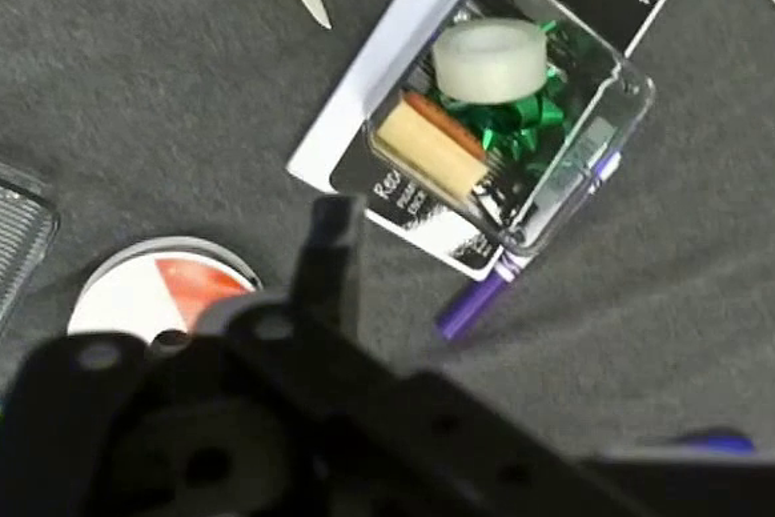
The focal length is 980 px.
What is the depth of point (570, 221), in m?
0.545
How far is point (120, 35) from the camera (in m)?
0.476
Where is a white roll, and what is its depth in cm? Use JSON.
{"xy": [490, 51], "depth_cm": 44.1}
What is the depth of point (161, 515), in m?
0.112
